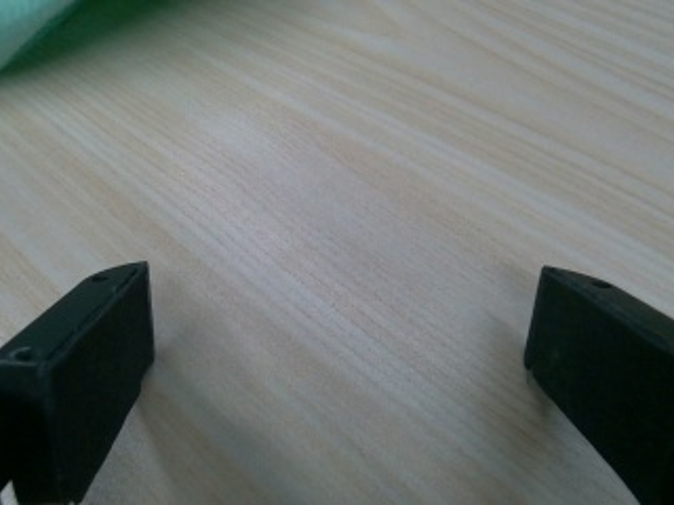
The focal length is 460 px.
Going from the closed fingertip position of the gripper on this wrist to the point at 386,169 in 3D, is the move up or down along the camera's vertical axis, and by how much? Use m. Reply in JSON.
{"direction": "up", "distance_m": 0.029}

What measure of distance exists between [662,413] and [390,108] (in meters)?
0.104

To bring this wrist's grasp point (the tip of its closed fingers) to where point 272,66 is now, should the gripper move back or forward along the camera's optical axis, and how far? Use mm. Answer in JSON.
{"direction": "forward", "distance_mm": 33}

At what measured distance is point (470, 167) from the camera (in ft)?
0.431

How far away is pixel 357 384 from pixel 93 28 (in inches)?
5.72

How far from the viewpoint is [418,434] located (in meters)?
0.096

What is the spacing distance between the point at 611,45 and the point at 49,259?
0.186 meters

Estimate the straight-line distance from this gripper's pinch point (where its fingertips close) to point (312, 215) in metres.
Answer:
0.018

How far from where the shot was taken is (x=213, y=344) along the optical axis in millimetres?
101

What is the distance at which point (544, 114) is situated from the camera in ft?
0.470

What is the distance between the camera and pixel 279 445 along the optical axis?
0.092 metres

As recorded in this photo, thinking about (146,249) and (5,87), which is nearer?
(146,249)

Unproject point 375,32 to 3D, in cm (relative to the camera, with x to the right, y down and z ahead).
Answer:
(1.3, -7.5, 15.6)

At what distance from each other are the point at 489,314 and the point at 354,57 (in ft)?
0.302

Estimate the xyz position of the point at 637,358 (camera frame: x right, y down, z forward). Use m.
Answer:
(0.040, 0.014, 0.066)

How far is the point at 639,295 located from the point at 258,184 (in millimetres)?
98

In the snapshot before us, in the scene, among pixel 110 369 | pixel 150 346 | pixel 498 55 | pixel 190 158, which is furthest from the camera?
pixel 498 55

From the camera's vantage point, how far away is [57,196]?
0.116 metres

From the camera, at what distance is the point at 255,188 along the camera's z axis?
122 millimetres

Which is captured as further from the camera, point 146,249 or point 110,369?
point 146,249

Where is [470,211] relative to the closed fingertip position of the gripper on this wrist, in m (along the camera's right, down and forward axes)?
(0.037, -0.017, 0.011)

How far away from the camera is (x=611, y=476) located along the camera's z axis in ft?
0.315

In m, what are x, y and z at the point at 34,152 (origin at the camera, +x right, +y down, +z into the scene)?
(-0.086, -0.029, 0.122)

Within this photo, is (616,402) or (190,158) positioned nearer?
(616,402)

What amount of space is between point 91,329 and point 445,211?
9.1 cm

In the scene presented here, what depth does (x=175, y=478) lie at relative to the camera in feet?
0.287

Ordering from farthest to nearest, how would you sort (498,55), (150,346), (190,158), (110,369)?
(498,55) > (190,158) > (150,346) > (110,369)
